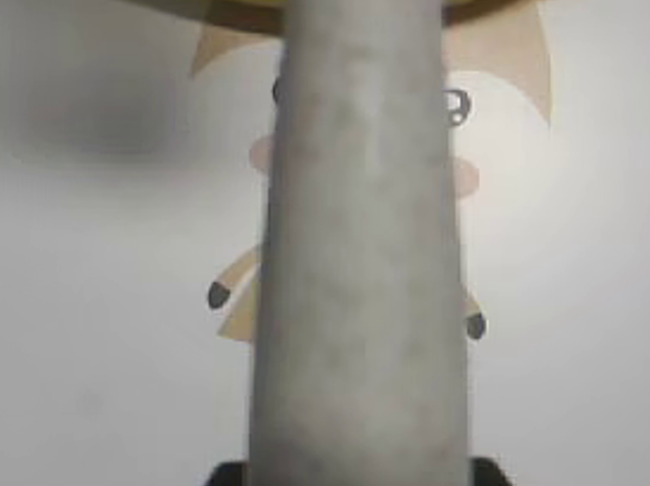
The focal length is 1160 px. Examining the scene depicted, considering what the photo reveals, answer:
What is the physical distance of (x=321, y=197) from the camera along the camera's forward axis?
92 mm

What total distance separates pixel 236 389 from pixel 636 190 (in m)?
0.11

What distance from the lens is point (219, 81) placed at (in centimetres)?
28.0

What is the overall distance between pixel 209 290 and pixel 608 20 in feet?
0.38

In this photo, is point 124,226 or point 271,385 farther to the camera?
point 124,226

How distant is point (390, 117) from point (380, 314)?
1.6cm

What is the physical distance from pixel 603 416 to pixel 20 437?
0.453ft

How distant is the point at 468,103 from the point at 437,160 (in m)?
0.19

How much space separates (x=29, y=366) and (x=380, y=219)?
7.79 inches

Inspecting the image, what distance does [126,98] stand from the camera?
279mm

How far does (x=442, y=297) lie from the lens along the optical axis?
92 millimetres

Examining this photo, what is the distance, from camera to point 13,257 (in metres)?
0.27

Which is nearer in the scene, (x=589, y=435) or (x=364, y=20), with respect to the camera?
(x=364, y=20)

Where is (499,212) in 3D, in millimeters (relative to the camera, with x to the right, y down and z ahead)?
(42, -7, 281)

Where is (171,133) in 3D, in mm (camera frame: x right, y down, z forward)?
(-36, -26, 279)

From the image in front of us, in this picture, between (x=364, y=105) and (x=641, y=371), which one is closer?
(x=364, y=105)

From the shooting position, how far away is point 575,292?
280mm

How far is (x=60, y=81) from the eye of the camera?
0.28m

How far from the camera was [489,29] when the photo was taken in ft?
0.93

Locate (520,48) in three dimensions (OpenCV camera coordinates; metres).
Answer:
(0.048, -0.047, 0.284)

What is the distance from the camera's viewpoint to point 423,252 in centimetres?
9.2
